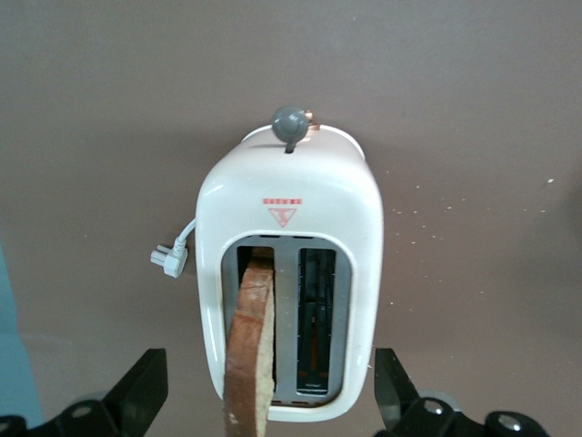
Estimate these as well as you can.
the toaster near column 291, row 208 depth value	0.220 metres
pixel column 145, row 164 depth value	0.384 metres
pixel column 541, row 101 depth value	0.338 metres
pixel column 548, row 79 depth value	0.331 metres
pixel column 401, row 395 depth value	0.114 metres
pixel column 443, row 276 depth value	0.412 metres
